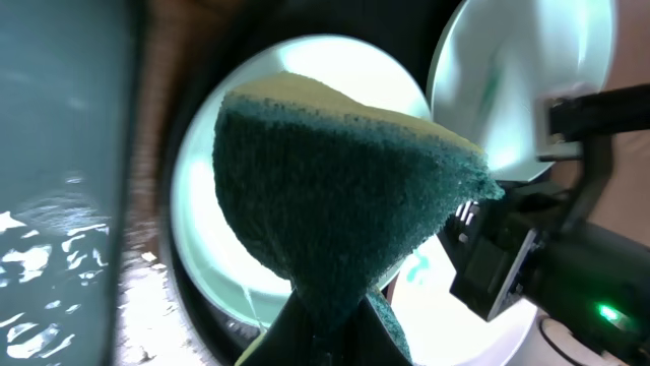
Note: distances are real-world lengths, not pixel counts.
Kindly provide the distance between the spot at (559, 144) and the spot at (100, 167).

Best guess: 229 millimeters.

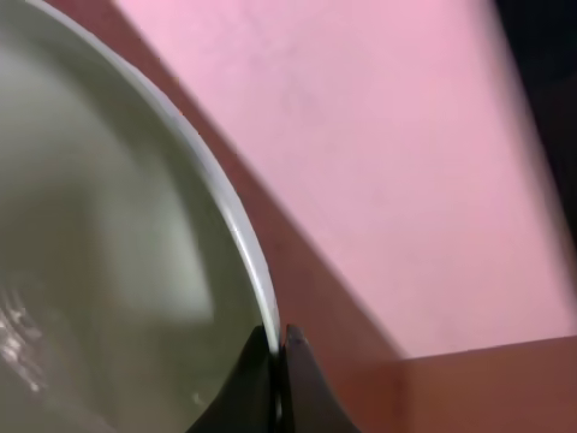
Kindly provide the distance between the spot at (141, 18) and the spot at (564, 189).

Best guess: 615 millimeters.

